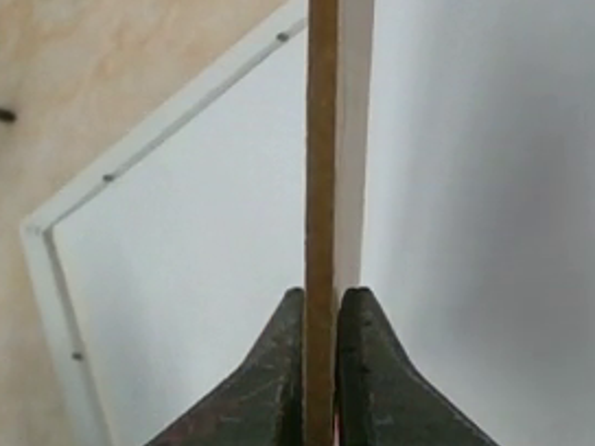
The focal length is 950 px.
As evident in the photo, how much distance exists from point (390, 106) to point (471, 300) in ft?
0.39

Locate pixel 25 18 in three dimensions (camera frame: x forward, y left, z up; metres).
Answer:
(0.717, 0.203, 0.154)

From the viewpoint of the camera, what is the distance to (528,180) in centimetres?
45.6

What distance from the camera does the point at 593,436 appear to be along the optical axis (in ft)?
1.34

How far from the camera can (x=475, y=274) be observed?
1.505 ft

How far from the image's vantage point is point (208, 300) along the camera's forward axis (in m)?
0.55

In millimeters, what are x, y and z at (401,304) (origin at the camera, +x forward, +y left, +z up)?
(477, -53, -41)

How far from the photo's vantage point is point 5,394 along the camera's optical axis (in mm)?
618

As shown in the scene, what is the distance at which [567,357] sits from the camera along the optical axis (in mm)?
424

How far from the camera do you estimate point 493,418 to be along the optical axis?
17.14 inches

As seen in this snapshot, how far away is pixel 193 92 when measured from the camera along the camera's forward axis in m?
0.59

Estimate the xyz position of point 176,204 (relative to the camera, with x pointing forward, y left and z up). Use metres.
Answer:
(0.581, 0.072, 0.012)

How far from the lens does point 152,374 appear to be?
554 mm
